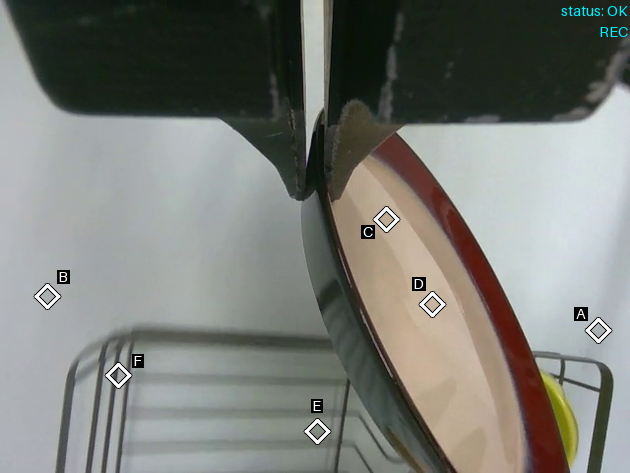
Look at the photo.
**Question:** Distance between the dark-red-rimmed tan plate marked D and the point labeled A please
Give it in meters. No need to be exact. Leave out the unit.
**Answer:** 0.39

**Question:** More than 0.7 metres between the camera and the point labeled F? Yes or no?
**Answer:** no

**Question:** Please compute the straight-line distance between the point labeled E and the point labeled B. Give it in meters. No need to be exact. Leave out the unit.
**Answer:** 0.27

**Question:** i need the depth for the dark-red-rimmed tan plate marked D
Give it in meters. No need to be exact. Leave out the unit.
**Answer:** 0.20

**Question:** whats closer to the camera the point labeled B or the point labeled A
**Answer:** point labeled B

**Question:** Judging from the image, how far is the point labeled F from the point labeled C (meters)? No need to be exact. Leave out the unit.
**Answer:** 0.28

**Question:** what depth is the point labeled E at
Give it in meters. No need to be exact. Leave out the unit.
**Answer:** 0.38

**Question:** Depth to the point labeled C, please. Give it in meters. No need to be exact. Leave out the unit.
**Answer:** 0.20

